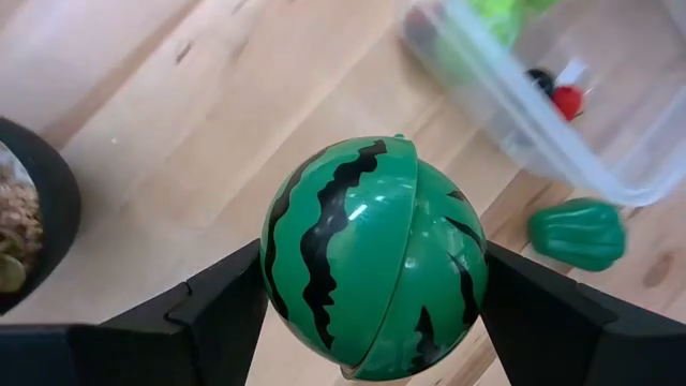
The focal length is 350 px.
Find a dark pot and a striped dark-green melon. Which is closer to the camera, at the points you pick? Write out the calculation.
Dark pot: pixel (26, 214), depth ≈ 14.3 cm
Striped dark-green melon: pixel (369, 257), depth ≈ 7.4 cm
Compare the depths: 7.4 < 14.3
Closer: striped dark-green melon
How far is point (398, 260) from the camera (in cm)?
7.4
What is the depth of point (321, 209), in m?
0.077
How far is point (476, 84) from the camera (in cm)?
18.1
